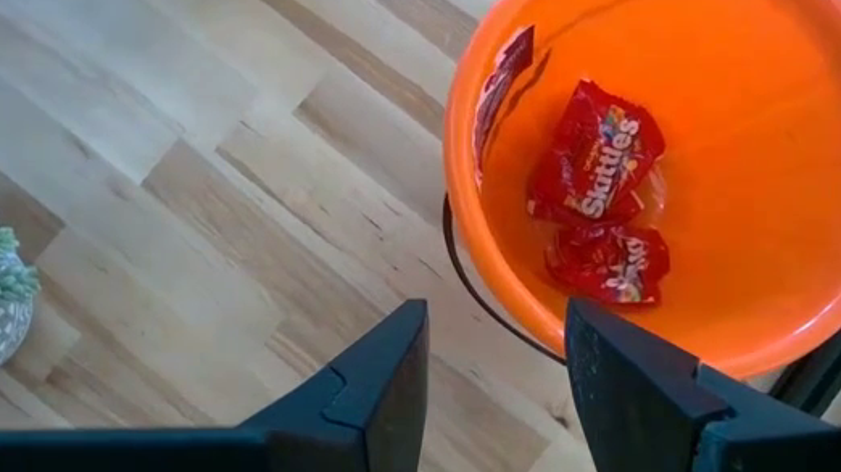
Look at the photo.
Input: Where does the red packet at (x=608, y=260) lie, in inches, relative to the point between the gripper's closed fingertips? Use camera axes x right, y down, z forward.
Output: (2.8, -0.1, 6.8)
